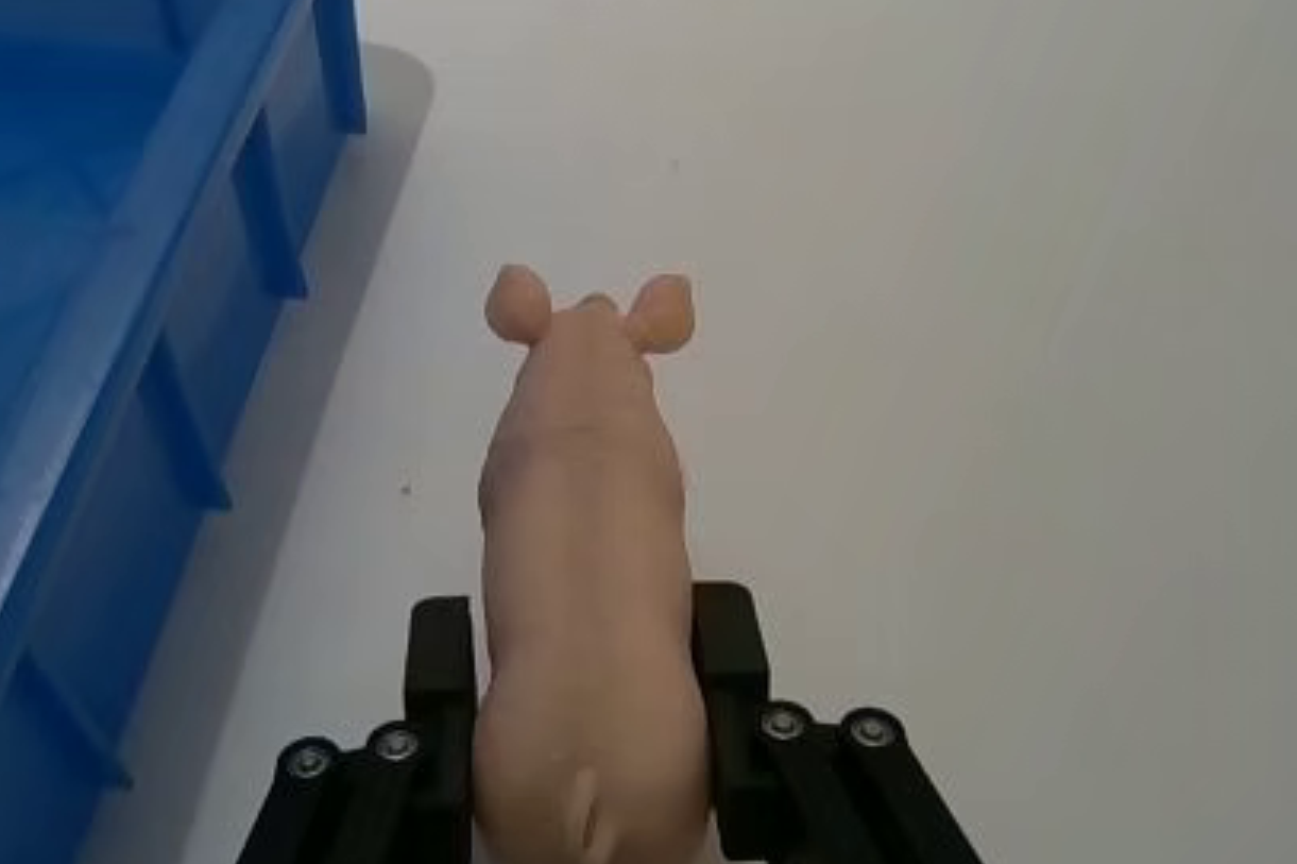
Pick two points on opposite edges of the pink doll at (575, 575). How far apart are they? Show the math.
Physical size ≈ 2.7 cm
Edge pixels: (482, 575), (689, 575)
Size in the image = 689 − 482 = 207 px
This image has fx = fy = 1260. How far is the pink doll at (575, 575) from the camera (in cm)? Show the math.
Depth = focal length × physical size / size in the image = 1260 × 2.7 / 207 = 16.4 cm
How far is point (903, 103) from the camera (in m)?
0.291
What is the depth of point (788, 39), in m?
0.303
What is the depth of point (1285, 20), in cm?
31.5
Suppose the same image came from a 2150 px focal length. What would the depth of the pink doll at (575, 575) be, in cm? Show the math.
Depth = focal length × physical size / size in the image = 2150 × 2.7 / 207 = 28.0 cm
